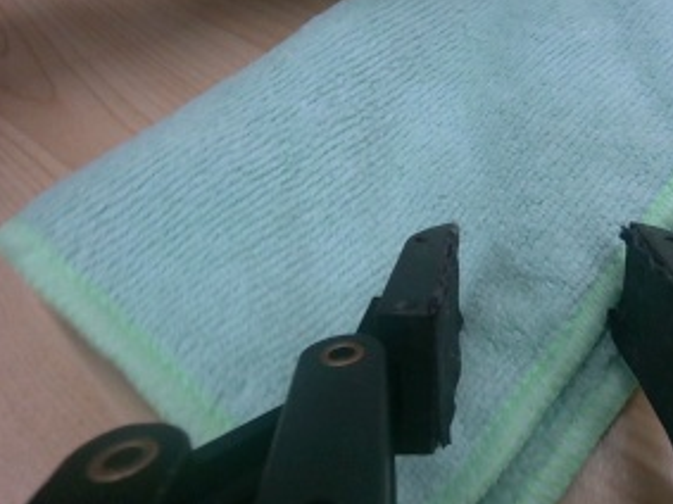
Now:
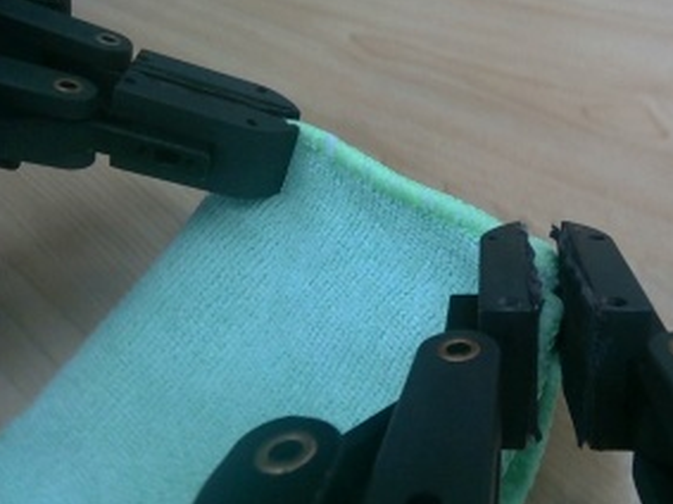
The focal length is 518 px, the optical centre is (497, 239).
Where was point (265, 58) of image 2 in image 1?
out of view
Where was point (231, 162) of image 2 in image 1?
moved
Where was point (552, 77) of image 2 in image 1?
out of view
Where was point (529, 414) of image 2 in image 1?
on the gripper
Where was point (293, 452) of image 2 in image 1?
on the gripper
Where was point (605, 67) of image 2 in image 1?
out of view
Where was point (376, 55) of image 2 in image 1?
out of view
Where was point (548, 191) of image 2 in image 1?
out of view
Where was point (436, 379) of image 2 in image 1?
on the gripper
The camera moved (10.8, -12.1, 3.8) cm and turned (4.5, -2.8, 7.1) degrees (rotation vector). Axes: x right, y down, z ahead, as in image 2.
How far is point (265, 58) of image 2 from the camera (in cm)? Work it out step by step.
Same point in image 1: out of view, so can't triangulate
Estimated depth ≈ 24.5 cm
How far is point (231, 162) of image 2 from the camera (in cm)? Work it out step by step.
Same point in image 1: it moved, so can't triangulate
Estimated depth ≈ 13.0 cm
